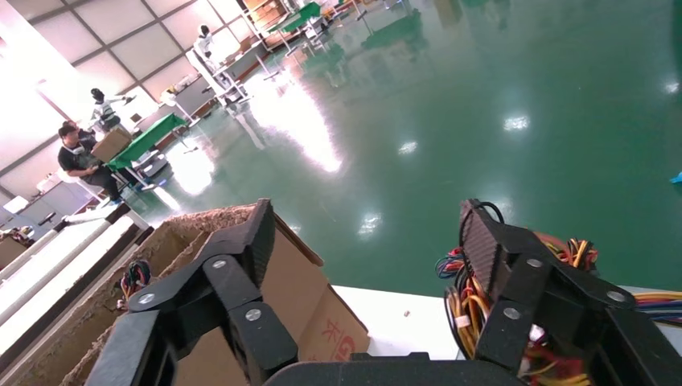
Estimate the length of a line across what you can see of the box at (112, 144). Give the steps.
Actual size: about 51.7 cm
Edges: (98, 158), (126, 132)
Size in the image = sqrt((126 - 98)^2 + (158 - 132)^2) = 38 px
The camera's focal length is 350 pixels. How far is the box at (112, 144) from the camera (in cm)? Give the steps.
Distance = focal length * actual size / size in the image = 350 * 51.7 / 38 = 476.2 cm
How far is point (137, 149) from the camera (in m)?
5.107
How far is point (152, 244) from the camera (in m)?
0.543
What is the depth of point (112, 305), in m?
0.491
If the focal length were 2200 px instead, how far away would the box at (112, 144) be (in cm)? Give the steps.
Distance = focal length * actual size / size in the image = 2200 * 51.7 / 38 = 2993.2 cm
